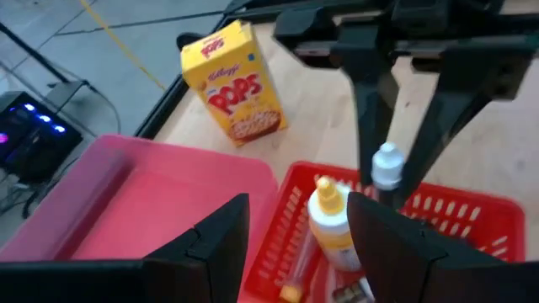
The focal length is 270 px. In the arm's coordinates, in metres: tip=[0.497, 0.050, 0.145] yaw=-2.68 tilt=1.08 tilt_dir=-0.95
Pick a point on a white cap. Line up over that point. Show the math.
White cap: pixel (388, 158)
Where the gripper would land: (336, 289)
Error right in the image: about 0.043 m
Error up in the image: about 0.029 m
Image right, in the arm's axes = (cos(yaw), sin(yaw)) = (cos(-2.68), sin(-2.68)) = (-0.895, -0.445)
Image up, in the arm's axes = (-sin(yaw), cos(yaw)) = (0.445, -0.895)
Move = error right * image right + error up * image up = 0.043 * (-0.895, -0.445) + 0.029 * (0.445, -0.895) = (-0.026, -0.045) m
New position = tip + move = (0.497, 0.050) + (-0.026, -0.045) = (0.471, 0.005) m
Length of the move = sqrt((-0.026)^2 + (-0.045)^2) = 0.052 m
Lined up before moving (within 0.02 m)? 0.052 >= 0.02, so no
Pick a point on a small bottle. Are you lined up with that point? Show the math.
Small bottle: pixel (326, 205)
Where the gripper would land: (336, 289)
Error right in the image: about 0.008 m (measured parallel to the ground, though from here the point appears left of the landing spot)
Error up in the image: about 0.017 m
Image right, in the arm's axes = (cos(yaw), sin(yaw)) = (cos(-2.68), sin(-2.68)) = (-0.895, -0.445)
Image up, in the arm's axes = (-sin(yaw), cos(yaw)) = (0.445, -0.895)
Move = error right * image right + error up * image up = 0.008 * (-0.895, -0.445) + 0.017 * (0.445, -0.895) = (0.000, -0.019) m
New position = tip + move = (0.497, 0.050) + (0.000, -0.019) = (0.497, 0.031) m
Length of the move = sqrt(0.000^2 + (-0.019)^2) = 0.019 m
Lined up (within 0.02 m)? 0.019 < 0.02, so yes
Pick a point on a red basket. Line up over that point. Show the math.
Red basket: pixel (477, 217)
Where the gripper would land: (336, 289)
Error right in the image: about 0.102 m
Error up in the image: about 0.027 m
Image right, in the arm's axes = (cos(yaw), sin(yaw)) = (cos(-2.68), sin(-2.68)) = (-0.895, -0.445)
Image up, in the arm's axes = (-sin(yaw), cos(yaw)) = (0.445, -0.895)
Move = error right * image right + error up * image up = 0.102 * (-0.895, -0.445) + 0.027 * (0.445, -0.895) = (-0.079, -0.070) m
New position = tip + move = (0.497, 0.050) + (-0.079, -0.070) = (0.418, -0.020) m
Length of the move = sqrt((-0.079)^2 + (-0.070)^2) = 0.106 m
Lined up before moving (within 0.02 m)? 0.106 >= 0.02, so no
